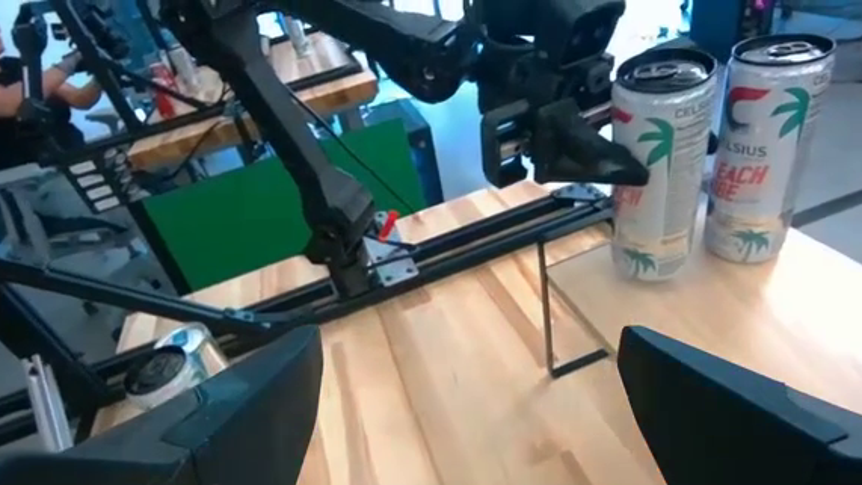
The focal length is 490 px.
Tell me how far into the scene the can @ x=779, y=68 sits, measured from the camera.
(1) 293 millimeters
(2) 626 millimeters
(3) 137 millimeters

1

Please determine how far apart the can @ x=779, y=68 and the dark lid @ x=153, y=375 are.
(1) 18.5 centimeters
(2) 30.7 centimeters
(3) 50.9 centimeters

3

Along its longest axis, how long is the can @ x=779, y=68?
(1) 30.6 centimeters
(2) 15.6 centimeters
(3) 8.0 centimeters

2

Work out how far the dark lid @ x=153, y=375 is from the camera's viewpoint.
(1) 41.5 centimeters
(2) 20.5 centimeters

1

